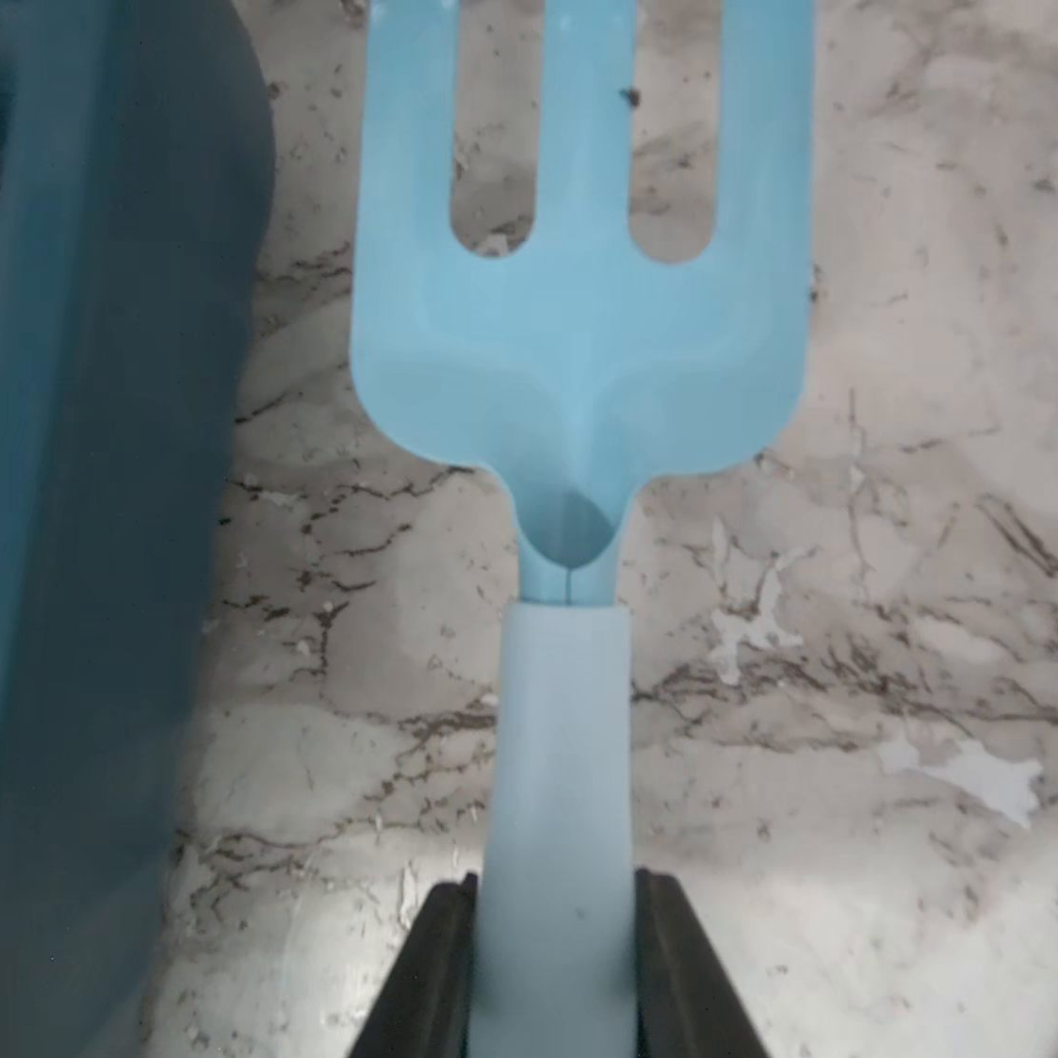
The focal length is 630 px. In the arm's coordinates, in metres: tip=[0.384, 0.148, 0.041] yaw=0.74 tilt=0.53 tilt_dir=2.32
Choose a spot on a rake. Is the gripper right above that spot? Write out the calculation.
Rake: pixel (581, 342)
Going straight down, the gripper lands at: (539, 922)
Offset right in the picture ≈ 0.006 m
Offset up in the picture ≈ 0.079 m
Picture right, in the arm's axes = (cos(yaw), sin(yaw)) = (cos(0.74), sin(0.74)) = (0.738, 0.674)
Picture up, in the arm's axes = (-sin(yaw), cos(yaw)) = (-0.674, 0.738)
Move = offset right * picture right + offset up * picture up = 0.006 * (0.738, 0.674) + 0.079 * (-0.674, 0.738) = (-0.049, 0.062) m
Goal = tip + move = (0.384, 0.148) + (-0.049, 0.062) = (0.335, 0.210) m
Length of the move = sqrt((-0.049)^2 + 0.062^2) = 0.079 m
Lined up (within 0.02 m)? 0.079 >= 0.02, so no
